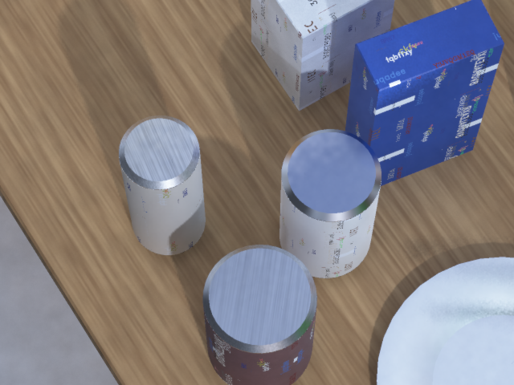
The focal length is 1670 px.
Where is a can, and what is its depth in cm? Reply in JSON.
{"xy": [259, 316], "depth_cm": 107.1}
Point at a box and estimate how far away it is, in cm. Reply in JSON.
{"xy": [424, 88], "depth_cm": 108.7}
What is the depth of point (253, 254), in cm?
108.6
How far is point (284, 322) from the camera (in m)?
1.07
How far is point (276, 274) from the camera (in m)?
1.08
